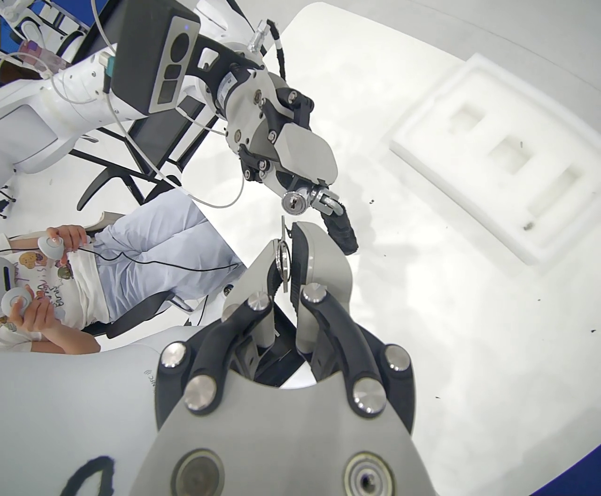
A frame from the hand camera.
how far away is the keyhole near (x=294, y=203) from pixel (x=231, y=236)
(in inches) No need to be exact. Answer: 17 inches
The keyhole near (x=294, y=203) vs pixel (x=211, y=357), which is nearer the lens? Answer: Pixel (x=211, y=357)
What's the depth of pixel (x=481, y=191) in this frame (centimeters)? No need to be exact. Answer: 34 centimeters
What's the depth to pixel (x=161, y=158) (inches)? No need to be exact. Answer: 40 inches
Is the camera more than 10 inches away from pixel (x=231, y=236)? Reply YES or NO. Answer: YES
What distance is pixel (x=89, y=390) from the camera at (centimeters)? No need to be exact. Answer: 25 centimeters
